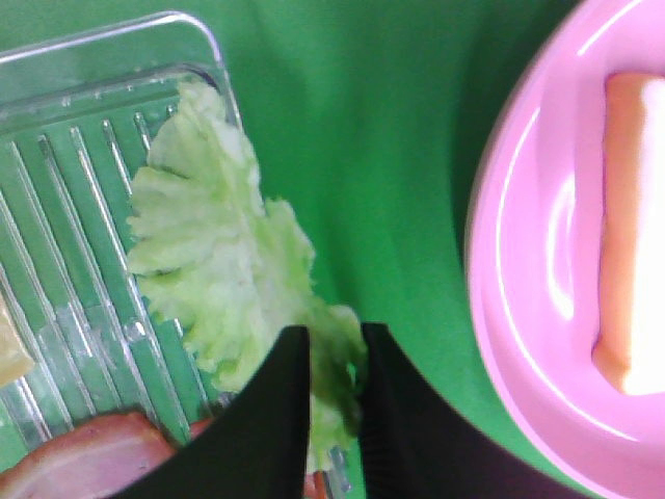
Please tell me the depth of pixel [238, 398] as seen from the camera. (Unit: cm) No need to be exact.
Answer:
9 centimetres
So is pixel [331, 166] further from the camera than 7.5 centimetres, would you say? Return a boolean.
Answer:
True
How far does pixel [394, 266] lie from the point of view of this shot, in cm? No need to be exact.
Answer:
19 centimetres
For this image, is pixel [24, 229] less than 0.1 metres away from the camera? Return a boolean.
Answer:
False
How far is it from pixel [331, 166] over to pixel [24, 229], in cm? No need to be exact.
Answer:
11 centimetres
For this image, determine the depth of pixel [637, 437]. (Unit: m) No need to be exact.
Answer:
0.20 metres
